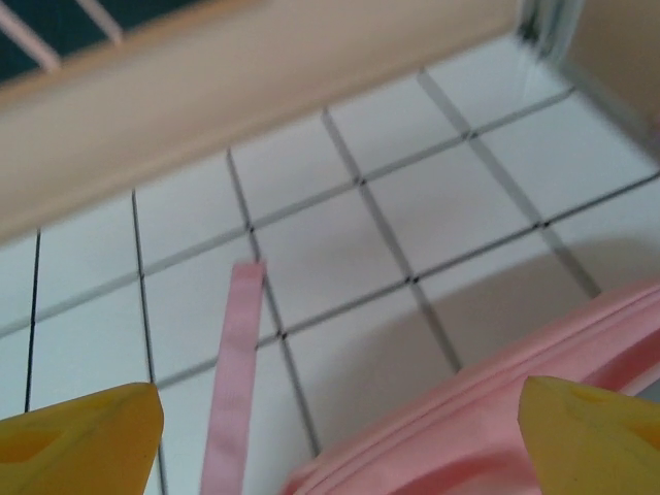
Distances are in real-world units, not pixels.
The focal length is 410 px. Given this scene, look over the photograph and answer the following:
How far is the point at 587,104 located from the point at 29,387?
49.8cm

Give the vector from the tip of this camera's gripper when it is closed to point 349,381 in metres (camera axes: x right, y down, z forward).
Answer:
(0.010, 0.048, 0.168)

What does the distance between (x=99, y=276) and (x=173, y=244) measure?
0.070m

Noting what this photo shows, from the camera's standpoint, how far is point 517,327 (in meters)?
0.256

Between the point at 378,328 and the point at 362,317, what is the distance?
0.014 metres

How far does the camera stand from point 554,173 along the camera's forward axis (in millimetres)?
306

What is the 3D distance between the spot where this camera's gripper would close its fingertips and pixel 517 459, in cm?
15.0

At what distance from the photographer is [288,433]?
0.253 m

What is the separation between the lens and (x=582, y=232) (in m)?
0.279

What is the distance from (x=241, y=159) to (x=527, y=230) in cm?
25.2

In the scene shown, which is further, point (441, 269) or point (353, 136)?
point (353, 136)

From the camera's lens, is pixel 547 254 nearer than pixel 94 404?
No

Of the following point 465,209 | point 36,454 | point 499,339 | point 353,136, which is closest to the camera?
point 36,454

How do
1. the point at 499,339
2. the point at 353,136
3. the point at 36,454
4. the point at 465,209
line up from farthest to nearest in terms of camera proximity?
the point at 353,136 → the point at 465,209 → the point at 499,339 → the point at 36,454

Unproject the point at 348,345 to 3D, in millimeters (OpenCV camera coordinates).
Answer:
(12, 63, 273)

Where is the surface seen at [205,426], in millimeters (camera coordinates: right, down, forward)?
(-81, 115, 266)

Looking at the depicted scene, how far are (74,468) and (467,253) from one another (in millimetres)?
265

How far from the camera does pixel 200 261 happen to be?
1.092ft

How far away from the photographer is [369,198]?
0.329 meters

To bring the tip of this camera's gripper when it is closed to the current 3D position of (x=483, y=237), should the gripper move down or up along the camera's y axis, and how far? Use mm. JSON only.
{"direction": "up", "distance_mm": 45}

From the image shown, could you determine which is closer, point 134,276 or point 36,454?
point 36,454

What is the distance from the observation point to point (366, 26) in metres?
0.366

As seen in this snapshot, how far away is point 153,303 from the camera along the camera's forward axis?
0.322 metres

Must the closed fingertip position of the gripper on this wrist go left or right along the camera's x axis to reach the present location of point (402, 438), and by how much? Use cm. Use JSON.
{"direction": "right", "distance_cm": 3.2}

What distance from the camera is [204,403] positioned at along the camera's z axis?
0.897 feet

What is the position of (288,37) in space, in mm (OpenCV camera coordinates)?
(-36, -186, 352)

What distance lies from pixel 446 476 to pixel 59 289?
0.339 meters
